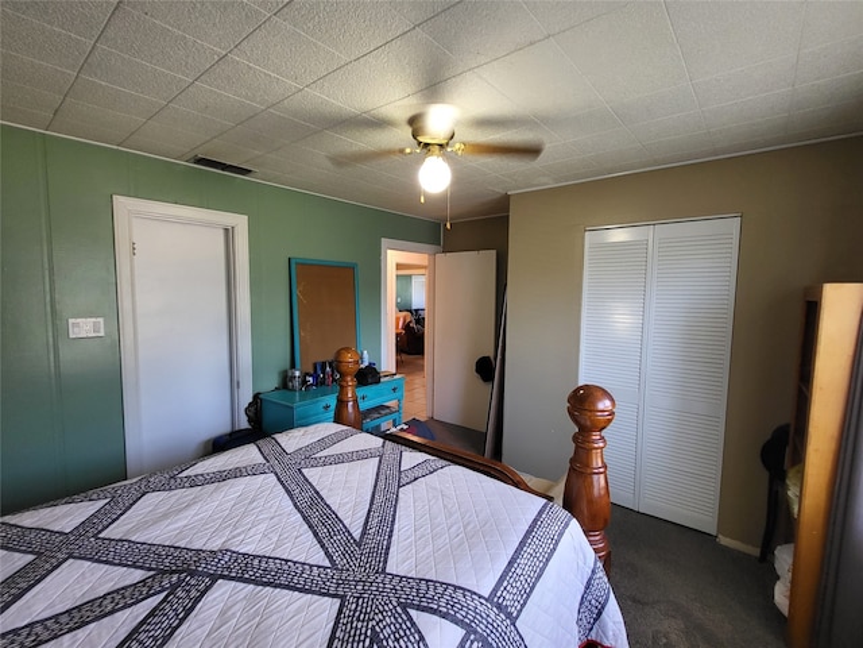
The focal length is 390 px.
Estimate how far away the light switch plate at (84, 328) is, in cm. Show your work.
Edge pixels: (68, 328), (104, 327)
Physical span ≈ 20.2 cm
Span in the image = √((104 − 68)² + (328 − 327)²) = 36 px
Distance = focal length × physical span / span in the image = 390 × 20.2 / 36 = 218.8 cm
